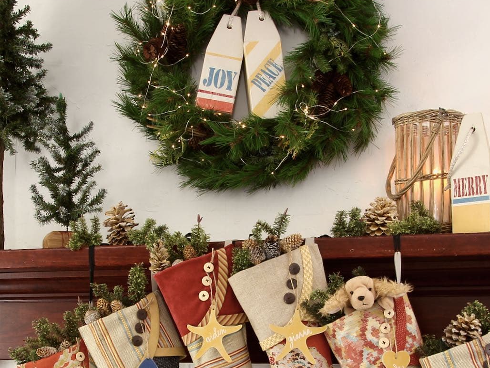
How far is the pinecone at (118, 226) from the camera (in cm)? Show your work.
Edge pixels: (120, 201), (120, 245)
True size: about 10.8 cm
Size in the image = 245 - 201 = 44 px
Focal length: about 570 px
Depth = focal length * true size / size in the image = 570 * 10.8 / 44 = 139.9 cm
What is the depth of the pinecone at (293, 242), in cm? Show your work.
Edge pixels: (280, 249), (304, 238)
True size: about 5.7 cm
Size in the image = sqrt((304 - 280)^2 + (249 - 238)^2) = 26 px
Depth = focal length * true size / size in the image = 570 * 5.7 / 26 = 125.0 cm
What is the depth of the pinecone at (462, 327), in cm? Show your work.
Edge pixels: (442, 338), (480, 322)
True size: about 7.9 cm
Size in the image = sqrt((480 - 442)^2 + (338 - 322)^2) = 41 px
Depth = focal length * true size / size in the image = 570 * 7.9 / 41 = 109.8 cm
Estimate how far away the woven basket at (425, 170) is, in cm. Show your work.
Edge pixels: (456, 110), (443, 231)
True size: about 27.2 cm
Size in the image = sqrt((456 - 443)^2 + (231 - 110)^2) = 122 px
Depth = focal length * true size / size in the image = 570 * 27.2 / 122 = 127.1 cm
